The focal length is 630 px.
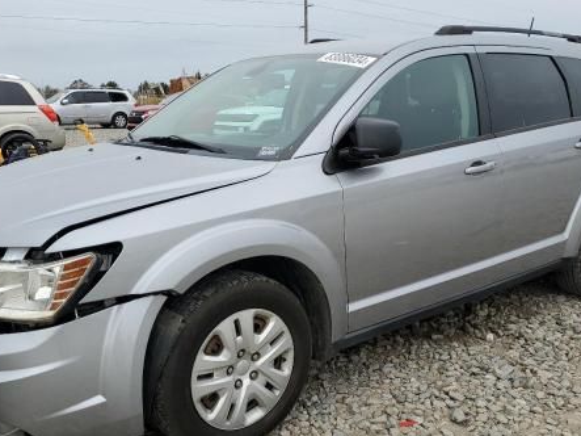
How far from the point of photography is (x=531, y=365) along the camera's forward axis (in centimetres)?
353

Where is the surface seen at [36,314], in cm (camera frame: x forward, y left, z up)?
(216, 87, -33)

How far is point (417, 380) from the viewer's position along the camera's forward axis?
11.0 feet

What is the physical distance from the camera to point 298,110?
122 inches

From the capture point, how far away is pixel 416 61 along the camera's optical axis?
10.9 ft

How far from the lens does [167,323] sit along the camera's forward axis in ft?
7.82

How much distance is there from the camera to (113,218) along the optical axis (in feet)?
7.59

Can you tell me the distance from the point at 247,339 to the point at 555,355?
2.05 metres

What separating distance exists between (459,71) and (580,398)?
184 cm

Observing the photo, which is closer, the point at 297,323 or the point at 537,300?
the point at 297,323

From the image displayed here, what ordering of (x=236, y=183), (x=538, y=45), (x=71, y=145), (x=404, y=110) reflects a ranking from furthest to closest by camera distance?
(x=71, y=145) > (x=538, y=45) > (x=404, y=110) > (x=236, y=183)

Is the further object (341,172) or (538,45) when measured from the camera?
(538,45)

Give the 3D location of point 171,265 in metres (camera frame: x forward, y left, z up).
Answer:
(2.34, 0.44, -0.18)

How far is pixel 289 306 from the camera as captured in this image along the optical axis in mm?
2683

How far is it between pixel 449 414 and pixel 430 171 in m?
1.20

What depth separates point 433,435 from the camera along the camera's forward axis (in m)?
2.86

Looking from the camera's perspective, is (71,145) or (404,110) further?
(71,145)

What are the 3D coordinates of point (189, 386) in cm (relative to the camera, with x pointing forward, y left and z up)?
(243, 39, -65)

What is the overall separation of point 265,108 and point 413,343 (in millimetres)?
1645

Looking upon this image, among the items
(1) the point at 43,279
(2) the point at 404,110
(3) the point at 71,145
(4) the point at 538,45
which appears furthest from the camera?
(3) the point at 71,145

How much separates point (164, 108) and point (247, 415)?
206 cm

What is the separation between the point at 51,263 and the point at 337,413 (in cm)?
158

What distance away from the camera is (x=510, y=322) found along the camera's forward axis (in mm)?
4085
